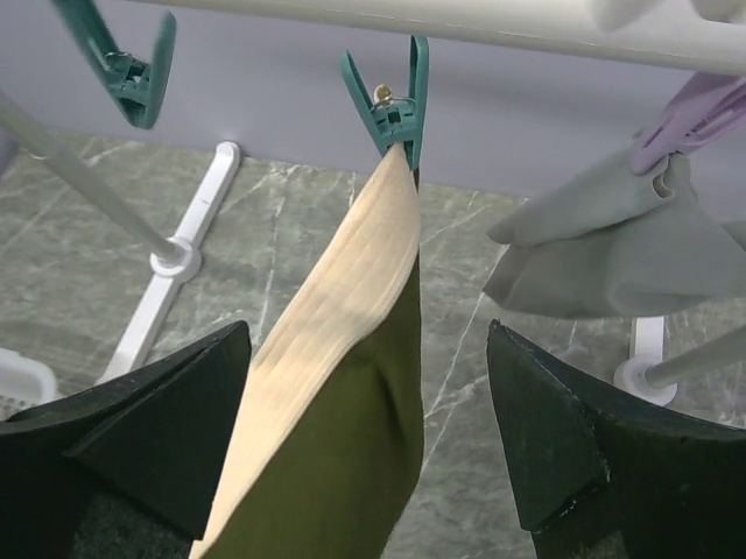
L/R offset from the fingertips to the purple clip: right by 14 centimeters
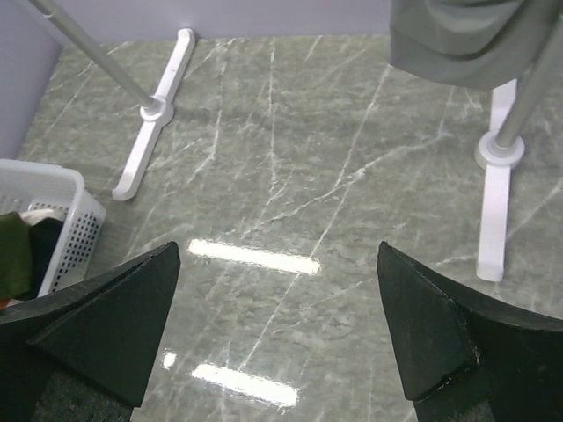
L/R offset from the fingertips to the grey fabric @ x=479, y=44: right by 16 centimeters
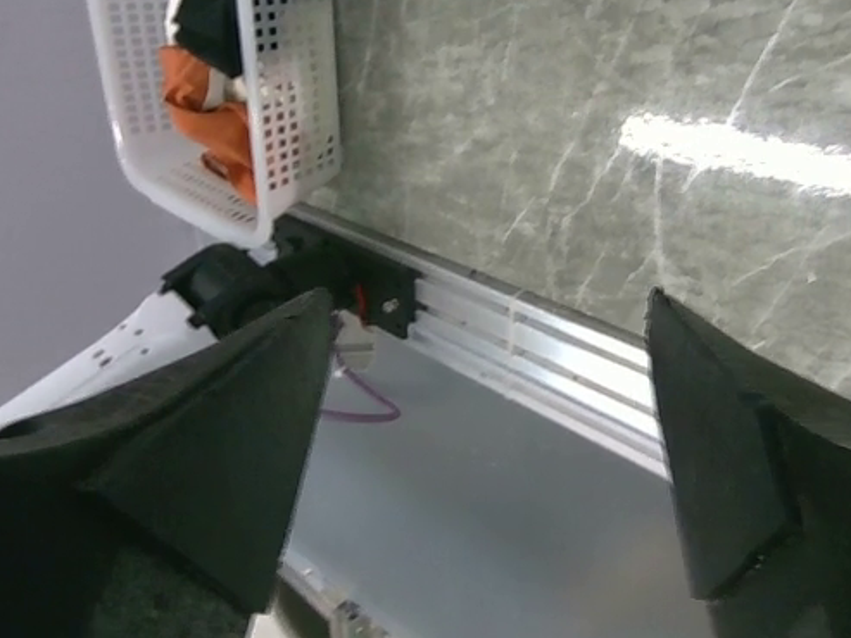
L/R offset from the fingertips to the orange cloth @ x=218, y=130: left by 22 centimeters
